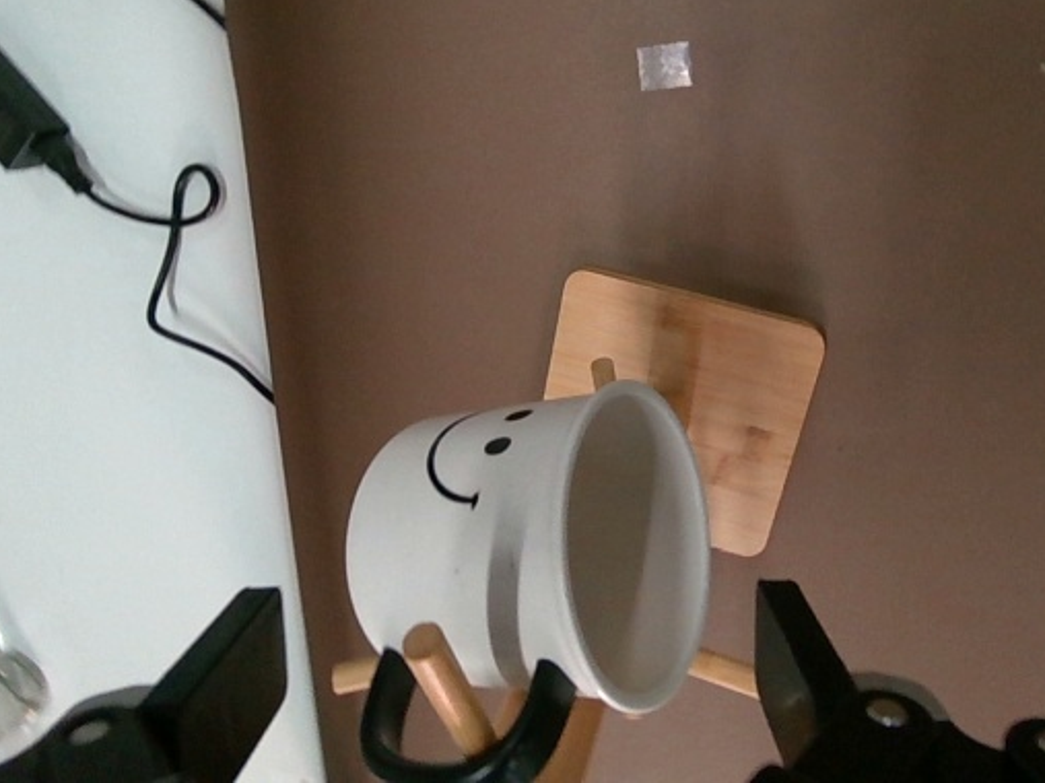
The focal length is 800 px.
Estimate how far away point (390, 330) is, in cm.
54.5
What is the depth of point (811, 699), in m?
0.114
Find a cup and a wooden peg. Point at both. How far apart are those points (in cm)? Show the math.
Cup: pixel (508, 549), depth ≈ 20.4 cm
Wooden peg: pixel (437, 687), depth ≈ 18.2 cm
Difference across the image ≈ 2.9 cm
Depth difference = 20.4 - 18.2 = 2.2 cm
Total distance = √(difference across the image² + depth difference²) = √(2.9² + 2.2²) = 3.6 cm
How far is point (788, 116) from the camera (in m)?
0.442
